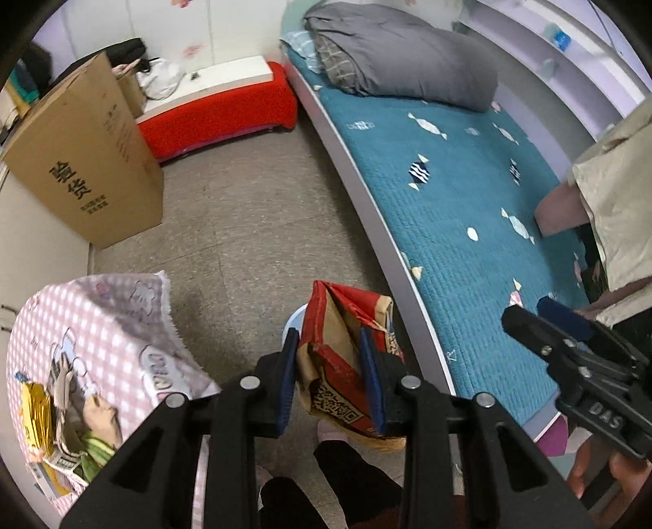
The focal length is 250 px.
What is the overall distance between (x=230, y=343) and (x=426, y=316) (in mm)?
705

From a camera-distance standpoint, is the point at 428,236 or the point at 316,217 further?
the point at 316,217

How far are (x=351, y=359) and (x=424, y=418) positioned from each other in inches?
2.04

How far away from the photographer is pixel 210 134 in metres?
1.037

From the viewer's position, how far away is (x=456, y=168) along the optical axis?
2.403 feet

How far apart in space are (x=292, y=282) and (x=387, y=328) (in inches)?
34.68

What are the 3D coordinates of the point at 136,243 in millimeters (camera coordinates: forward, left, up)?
(956, 933, 142)

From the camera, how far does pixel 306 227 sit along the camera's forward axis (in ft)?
3.519

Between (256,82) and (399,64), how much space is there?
656 mm

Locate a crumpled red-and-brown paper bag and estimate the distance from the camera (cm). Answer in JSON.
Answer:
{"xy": [346, 346], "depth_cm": 11.3}

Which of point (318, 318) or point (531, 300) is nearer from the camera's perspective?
point (318, 318)

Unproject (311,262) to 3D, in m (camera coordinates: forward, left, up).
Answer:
(1.023, 0.066, 0.040)

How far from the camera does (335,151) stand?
2.683 ft

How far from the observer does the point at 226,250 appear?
1.001 m

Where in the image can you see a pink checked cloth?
(102, 326)

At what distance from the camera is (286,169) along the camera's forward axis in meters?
1.167

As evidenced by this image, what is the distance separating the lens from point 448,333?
542mm

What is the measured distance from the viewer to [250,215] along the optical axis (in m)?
1.065

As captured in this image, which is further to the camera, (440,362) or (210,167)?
(210,167)
